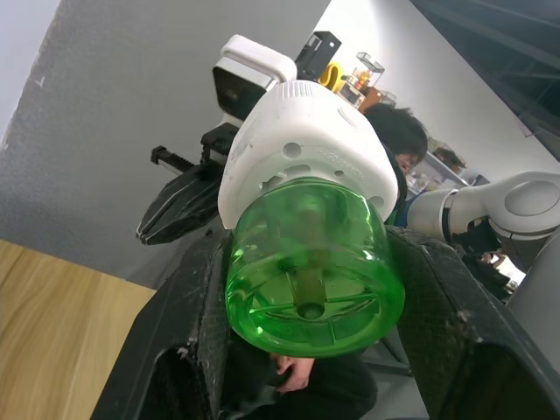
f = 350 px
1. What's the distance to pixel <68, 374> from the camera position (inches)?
13.5
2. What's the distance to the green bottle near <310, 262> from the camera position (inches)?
2.9
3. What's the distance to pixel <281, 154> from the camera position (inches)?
3.9
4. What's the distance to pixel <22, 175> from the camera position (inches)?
23.4
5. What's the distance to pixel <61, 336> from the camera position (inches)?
14.7
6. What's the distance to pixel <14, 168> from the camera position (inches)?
23.0
